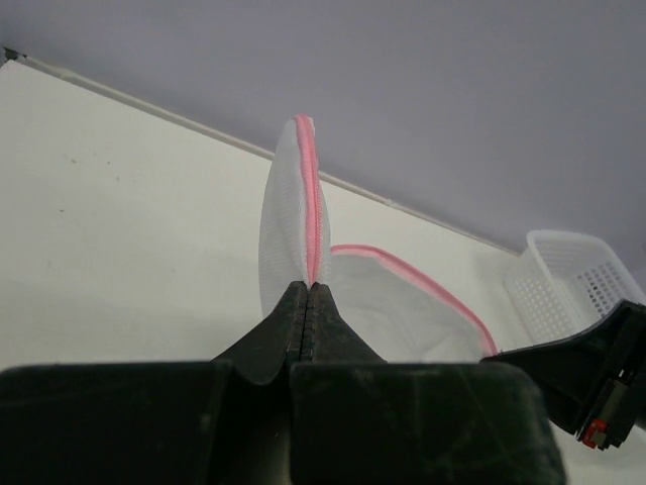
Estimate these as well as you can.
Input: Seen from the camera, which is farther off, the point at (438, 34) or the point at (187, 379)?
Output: the point at (438, 34)
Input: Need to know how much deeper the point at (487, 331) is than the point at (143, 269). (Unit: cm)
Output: 18.6 centimetres
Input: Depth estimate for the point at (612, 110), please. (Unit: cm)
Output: 54.7 centimetres
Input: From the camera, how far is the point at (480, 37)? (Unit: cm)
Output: 48.4 centimetres
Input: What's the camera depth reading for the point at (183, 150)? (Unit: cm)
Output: 56.0 centimetres
